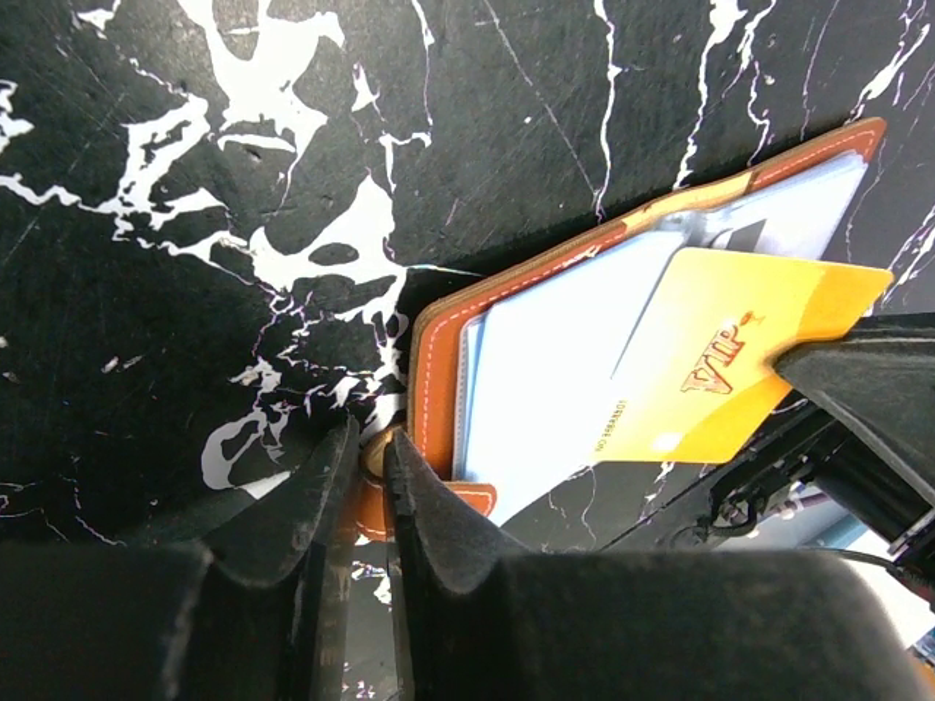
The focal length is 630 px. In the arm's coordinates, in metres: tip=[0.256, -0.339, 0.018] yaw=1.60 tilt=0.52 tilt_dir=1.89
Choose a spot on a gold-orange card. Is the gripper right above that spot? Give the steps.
Gold-orange card: at (741, 305)
Spot straight below the gripper: (361, 426)
Error right in the picture ≈ 0.099 m
Error up in the picture ≈ 0.014 m
Picture right, in the arm's axes = (cos(yaw), sin(yaw)) = (cos(1.60), sin(1.60)) = (-0.029, 1.000)
Picture up, in the arm's axes = (-sin(yaw), cos(yaw)) = (-1.000, -0.029)
Move = error right * picture right + error up * picture up = 0.099 * (-0.029, 1.000) + 0.014 * (-1.000, -0.029) = (-0.017, 0.099) m
Goal = tip + move = (0.256, -0.339) + (-0.017, 0.099) = (0.239, -0.240) m
Distance to move = sqrt((-0.017)^2 + 0.099^2) = 0.100 m
Lined up (within 0.02 m)? 0.100 >= 0.02, so no
